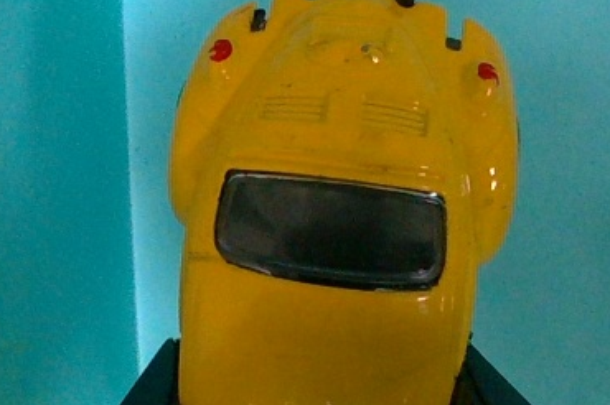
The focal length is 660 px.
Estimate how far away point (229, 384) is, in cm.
7.9
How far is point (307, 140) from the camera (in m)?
0.077
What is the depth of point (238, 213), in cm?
7.8
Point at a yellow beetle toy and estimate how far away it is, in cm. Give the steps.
Location: (317, 377)
Edges: (182, 274), (477, 274)
Span in the image = 477 - 182 = 295 px
Actual span ≈ 3.5 cm
Distance from the camera = focal length * actual span / span in the image = 660 * 3.5 / 295 = 7.8 cm
